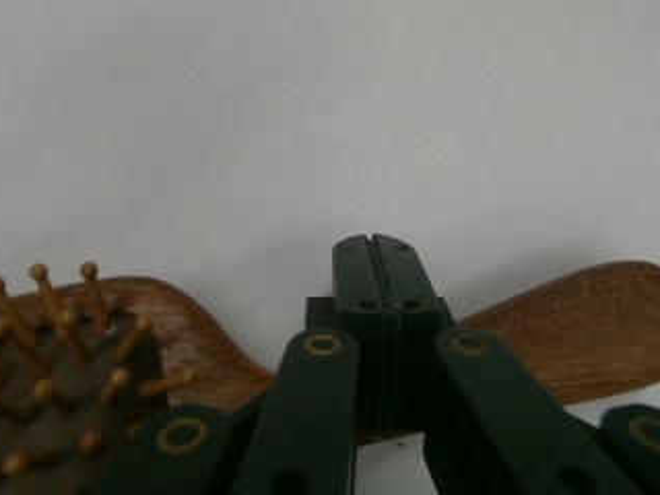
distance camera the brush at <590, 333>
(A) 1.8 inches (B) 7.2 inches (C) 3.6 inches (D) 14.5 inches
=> (C) 3.6 inches
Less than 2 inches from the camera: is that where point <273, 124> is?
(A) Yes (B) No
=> (B) No
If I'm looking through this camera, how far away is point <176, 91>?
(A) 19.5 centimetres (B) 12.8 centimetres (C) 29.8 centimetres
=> (B) 12.8 centimetres
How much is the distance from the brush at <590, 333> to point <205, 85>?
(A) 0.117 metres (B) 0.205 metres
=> (A) 0.117 metres
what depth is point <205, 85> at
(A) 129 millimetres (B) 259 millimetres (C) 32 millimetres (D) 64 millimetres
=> (A) 129 millimetres
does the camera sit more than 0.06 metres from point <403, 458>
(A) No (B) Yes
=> (B) Yes
